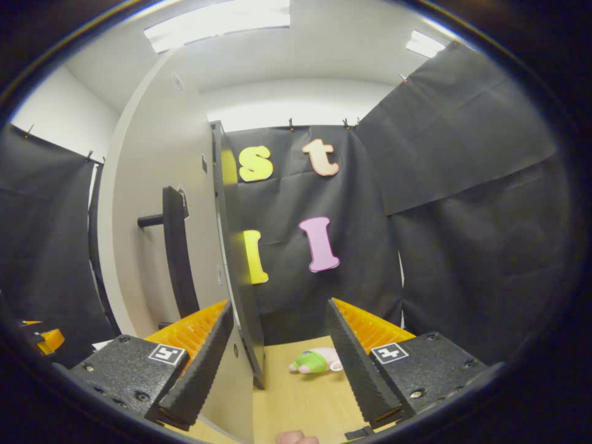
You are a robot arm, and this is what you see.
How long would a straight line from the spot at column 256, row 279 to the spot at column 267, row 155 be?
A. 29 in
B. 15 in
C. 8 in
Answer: A
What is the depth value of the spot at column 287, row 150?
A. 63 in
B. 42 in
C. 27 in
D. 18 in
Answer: B
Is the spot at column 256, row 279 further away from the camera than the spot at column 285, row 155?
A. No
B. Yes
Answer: A
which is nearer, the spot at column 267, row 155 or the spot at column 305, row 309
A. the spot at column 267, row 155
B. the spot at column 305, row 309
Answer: B
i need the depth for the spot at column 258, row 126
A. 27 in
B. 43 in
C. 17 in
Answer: B
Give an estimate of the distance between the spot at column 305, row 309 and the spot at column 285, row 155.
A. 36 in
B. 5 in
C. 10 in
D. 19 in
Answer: A
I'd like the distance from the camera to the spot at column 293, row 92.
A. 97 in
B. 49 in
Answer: B
